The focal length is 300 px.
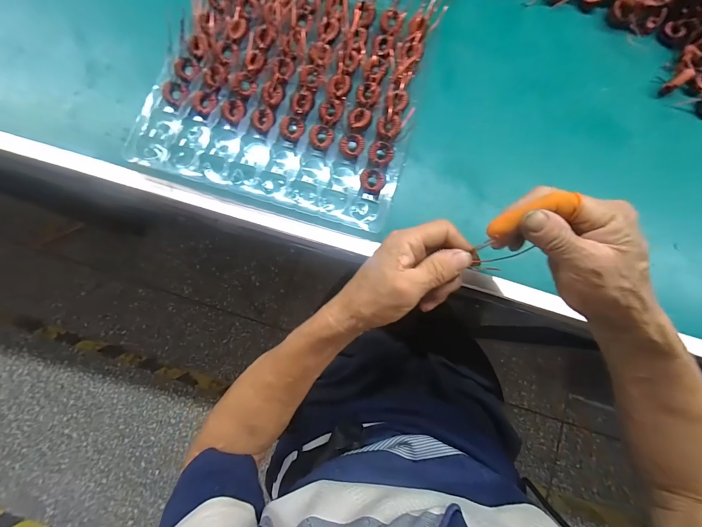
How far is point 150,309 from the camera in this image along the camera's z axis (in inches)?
39.23

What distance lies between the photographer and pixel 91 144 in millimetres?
352

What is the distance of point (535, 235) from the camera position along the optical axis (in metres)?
0.214

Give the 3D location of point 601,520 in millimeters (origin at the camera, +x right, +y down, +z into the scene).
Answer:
(736, 755, 888)

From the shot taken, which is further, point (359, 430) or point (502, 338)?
point (502, 338)

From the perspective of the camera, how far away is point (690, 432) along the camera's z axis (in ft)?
0.817

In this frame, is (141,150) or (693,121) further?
(693,121)

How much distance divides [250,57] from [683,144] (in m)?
0.515

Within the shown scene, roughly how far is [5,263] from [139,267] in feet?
1.775

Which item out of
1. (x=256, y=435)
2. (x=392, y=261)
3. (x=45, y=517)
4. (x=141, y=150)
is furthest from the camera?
(x=45, y=517)

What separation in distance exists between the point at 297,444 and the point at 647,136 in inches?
22.38

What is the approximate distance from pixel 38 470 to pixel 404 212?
1276 mm

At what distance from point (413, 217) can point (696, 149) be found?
0.346 meters

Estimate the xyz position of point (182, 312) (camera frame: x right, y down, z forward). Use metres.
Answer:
(-0.556, 0.162, 0.997)

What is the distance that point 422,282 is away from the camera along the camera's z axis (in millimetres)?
228

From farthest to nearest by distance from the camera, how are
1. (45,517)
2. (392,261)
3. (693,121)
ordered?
(45,517), (693,121), (392,261)

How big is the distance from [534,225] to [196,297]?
3.419 ft

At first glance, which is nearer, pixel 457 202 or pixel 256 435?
pixel 256 435

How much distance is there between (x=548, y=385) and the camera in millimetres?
1007

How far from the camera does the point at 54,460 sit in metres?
0.886

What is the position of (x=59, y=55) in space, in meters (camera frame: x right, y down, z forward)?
(-0.349, -0.249, 0.363)

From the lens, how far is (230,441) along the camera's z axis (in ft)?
0.949

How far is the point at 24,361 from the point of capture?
93.8 centimetres
